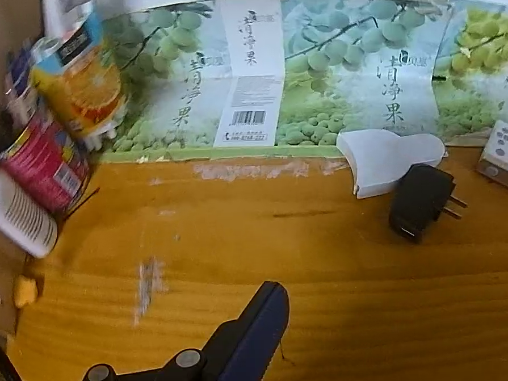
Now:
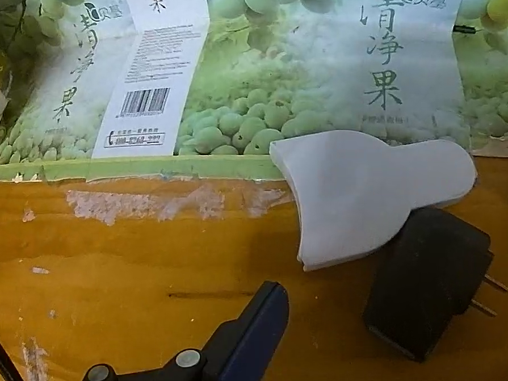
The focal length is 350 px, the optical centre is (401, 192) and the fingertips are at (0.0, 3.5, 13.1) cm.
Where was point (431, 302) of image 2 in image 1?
[422, 206]
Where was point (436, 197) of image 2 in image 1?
[425, 159]
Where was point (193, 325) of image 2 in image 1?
[289, 231]
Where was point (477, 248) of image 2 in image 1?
[445, 180]
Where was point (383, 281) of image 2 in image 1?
[398, 197]
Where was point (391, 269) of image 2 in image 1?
[402, 189]
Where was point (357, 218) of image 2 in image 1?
[384, 169]
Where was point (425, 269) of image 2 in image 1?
[419, 188]
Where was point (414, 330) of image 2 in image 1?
[414, 221]
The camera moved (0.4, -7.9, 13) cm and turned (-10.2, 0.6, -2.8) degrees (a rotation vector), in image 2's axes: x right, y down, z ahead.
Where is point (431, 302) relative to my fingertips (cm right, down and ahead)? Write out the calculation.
In image 1: (422, 206)
Lens distortion: small
Corrected for the turn = (422, 206) rotated by (10.2, -0.6, 2.8) degrees = (419, 144)
Parallax in y = 144 - 302 = -158 px
Pixels from centre = 144 - 192 = -48 px
Depth = (focal length × move down - pixels from centre × move ahead) / parallax = (350 × (-7.9) - (-48) × 13) / (-158) = (-2765 - (-624)) / (-158) = -2141 / (-158) = 13.6 cm
Right of the camera ≈ 1.2 cm
Down from the camera ≈ 4.4 cm
Offset = (right, down, depth) - fingertips = (1.2, 4.4, 13.6) - (0.0, 3.5, 13.1) = (1.2, 0.9, 0.5) cm
Is that point where the fingertips would close? maybe
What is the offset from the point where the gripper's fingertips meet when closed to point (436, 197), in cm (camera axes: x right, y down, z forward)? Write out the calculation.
In image 1: (425, 159)
Lens distortion: small
Corrected for the turn = (425, 159) rotated by (10.2, -0.6, 2.8) degrees = (425, 96)
Parallax in y = 96 - 197 = -101 px
Pixels from centre = 96 - 192 = -96 px
Depth = (focal length × move down - pixels from centre × move ahead) / parallax = (350 × (-7.9) - (-96) × 13) / (-101) = (-2765 - (-1248)) / (-101) = -1517 / (-101) = 15.0 cm
Right of the camera = (x - centre x) × depth / focal length = (436 - 401) × 15.0 / 350 = 1.5 cm
Down from the camera = (y - centre y) × depth / focal length = (197 - 192) × 15.0 / 350 = 0.2 cm
Offset = (right, down, depth) - fingertips = (1.5, 0.2, 15.0) - (0.0, 3.5, 13.1) = (1.5, -3.3, 1.9) cm
Is that point where the fingertips would close? no
